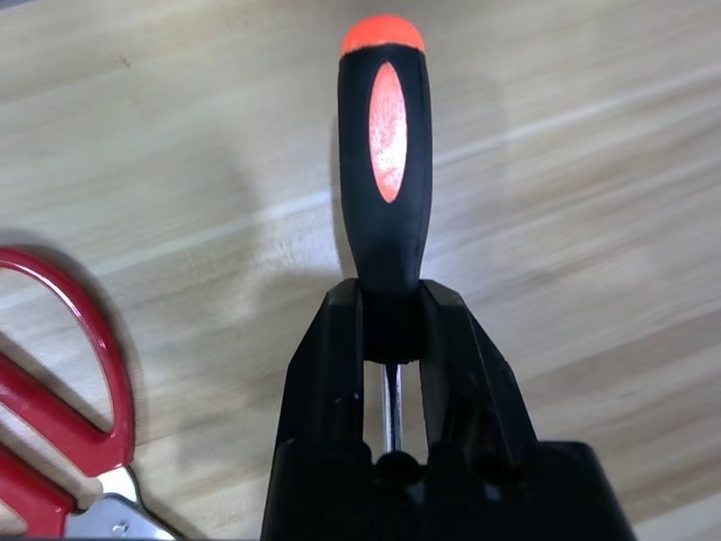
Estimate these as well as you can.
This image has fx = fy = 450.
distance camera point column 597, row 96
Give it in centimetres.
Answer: 15.2 centimetres, roughly.
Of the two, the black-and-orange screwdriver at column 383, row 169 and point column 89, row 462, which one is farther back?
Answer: Probably point column 89, row 462.
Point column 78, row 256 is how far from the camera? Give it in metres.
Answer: About 0.149 metres from the camera.
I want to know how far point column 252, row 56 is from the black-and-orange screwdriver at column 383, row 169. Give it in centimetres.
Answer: About 7.8 centimetres, straight-line.
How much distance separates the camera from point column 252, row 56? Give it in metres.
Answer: Roughly 0.154 metres.
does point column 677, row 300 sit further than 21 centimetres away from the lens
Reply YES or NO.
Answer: NO
